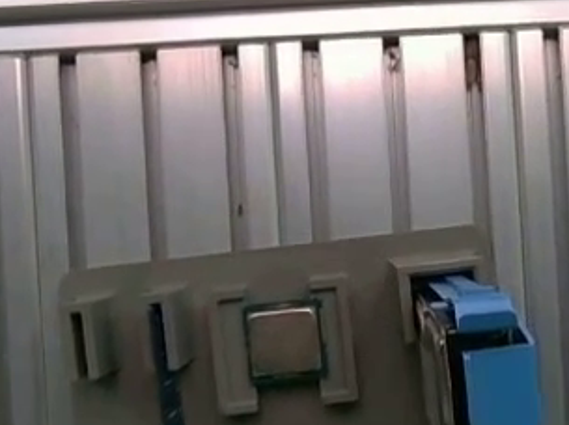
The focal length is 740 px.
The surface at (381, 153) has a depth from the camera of 0.363 m.
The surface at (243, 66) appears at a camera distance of 0.372 m.
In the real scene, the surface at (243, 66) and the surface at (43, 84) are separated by 0.098 m, point to point.
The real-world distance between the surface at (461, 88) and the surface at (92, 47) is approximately 0.183 m.
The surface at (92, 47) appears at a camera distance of 0.382 m.
